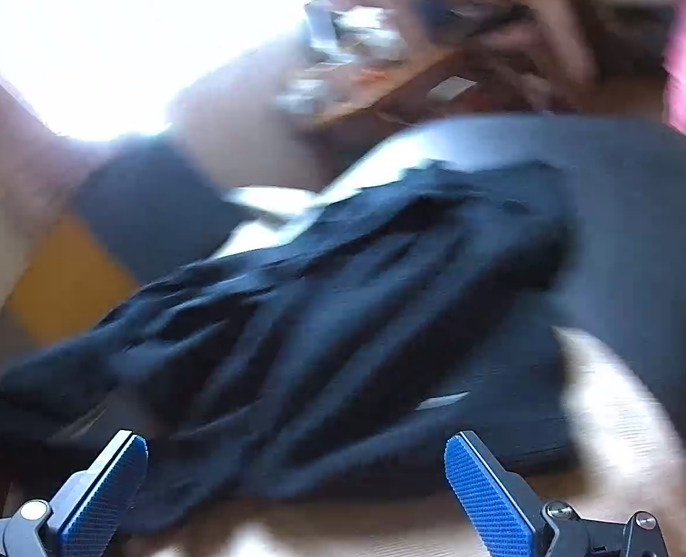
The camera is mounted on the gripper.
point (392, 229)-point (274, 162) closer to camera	point (392, 229)
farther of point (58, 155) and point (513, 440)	point (58, 155)
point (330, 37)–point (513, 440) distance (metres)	1.474
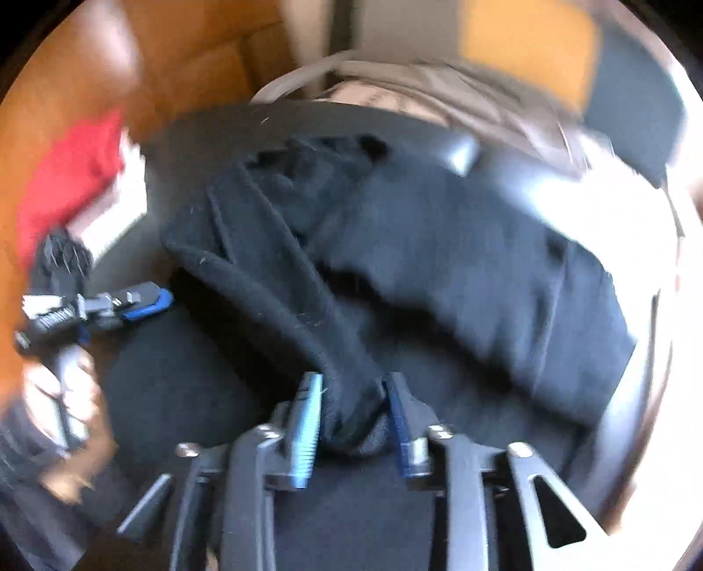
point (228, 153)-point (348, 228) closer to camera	point (348, 228)
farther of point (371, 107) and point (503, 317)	point (371, 107)
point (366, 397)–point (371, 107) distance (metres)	0.448
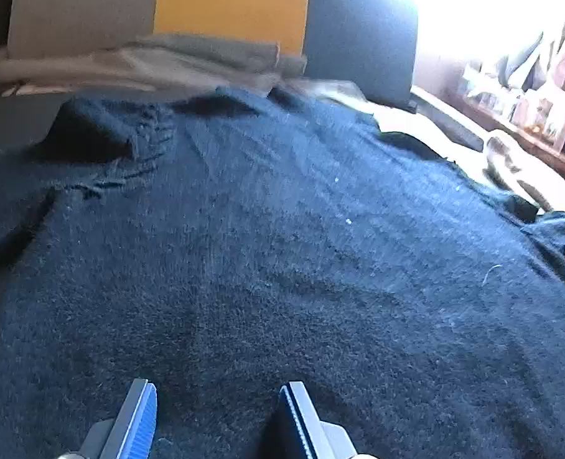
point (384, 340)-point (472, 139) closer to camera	point (384, 340)
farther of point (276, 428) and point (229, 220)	point (229, 220)
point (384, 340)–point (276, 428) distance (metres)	0.065
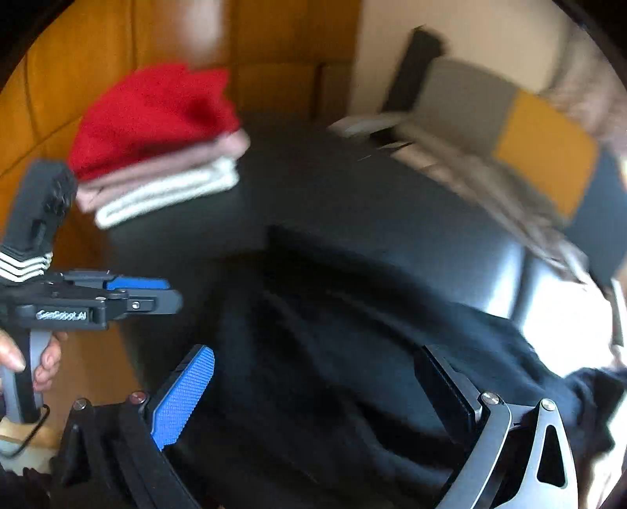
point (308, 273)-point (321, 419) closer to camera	point (321, 419)
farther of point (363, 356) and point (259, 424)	point (363, 356)
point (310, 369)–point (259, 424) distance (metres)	0.058
